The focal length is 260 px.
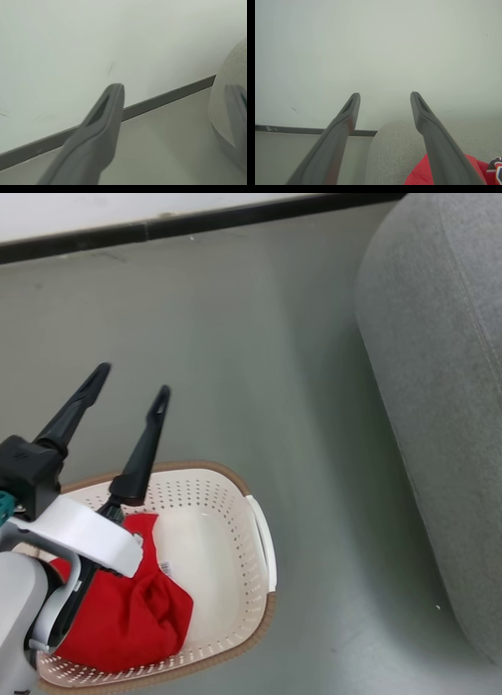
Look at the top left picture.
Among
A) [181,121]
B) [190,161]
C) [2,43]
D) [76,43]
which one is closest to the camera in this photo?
[2,43]

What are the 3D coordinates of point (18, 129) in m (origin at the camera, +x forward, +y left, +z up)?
(0.670, 0.243, -0.086)

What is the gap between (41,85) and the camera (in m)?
0.631

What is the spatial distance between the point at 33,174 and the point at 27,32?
35.0 cm

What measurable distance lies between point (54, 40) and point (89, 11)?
3.88 inches

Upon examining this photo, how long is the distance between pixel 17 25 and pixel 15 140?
292mm

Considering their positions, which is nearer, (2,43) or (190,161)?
(2,43)

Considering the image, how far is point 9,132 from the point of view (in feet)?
2.178

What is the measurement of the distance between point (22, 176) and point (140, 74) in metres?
0.387

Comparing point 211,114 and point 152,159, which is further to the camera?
point 152,159

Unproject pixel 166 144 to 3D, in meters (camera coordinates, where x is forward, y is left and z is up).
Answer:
(0.727, -0.126, -0.149)

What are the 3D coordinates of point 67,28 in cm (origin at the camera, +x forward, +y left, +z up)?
(58.1, 11.8, 14.2)

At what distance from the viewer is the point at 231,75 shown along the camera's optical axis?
0.501 meters

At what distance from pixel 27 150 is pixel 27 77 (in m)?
0.210

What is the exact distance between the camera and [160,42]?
0.705m

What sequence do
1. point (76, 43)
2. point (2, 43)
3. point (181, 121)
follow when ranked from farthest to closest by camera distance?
point (181, 121) > point (76, 43) > point (2, 43)

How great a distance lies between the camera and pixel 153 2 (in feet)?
2.052

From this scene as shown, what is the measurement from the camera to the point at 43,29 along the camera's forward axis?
0.562 metres

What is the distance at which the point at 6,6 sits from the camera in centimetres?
51.2

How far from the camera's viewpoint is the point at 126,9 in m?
0.608

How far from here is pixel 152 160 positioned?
691 mm

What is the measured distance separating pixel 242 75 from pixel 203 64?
0.369 m
